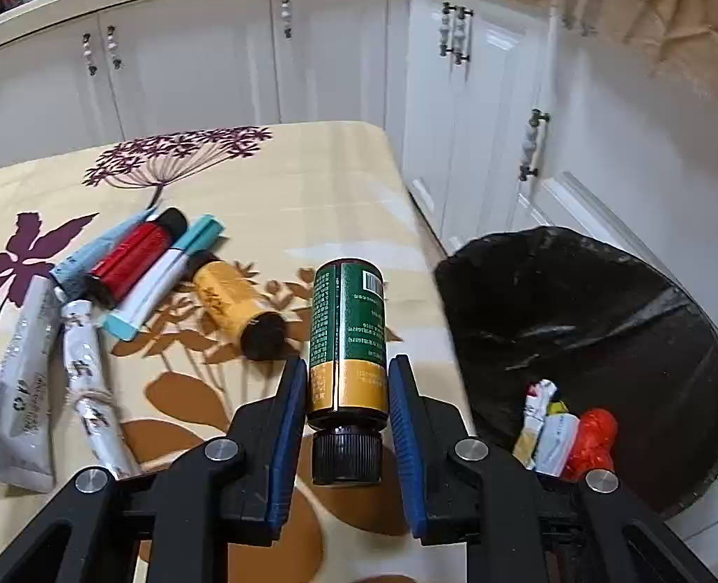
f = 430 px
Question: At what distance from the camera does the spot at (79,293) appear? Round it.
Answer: 0.20 m, roughly.

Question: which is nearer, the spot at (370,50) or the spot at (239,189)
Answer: The spot at (239,189) is the nearer one.

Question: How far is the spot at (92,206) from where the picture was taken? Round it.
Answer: Somewhere near 0.28 m.

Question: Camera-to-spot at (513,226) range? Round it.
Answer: The depth is 0.71 m.

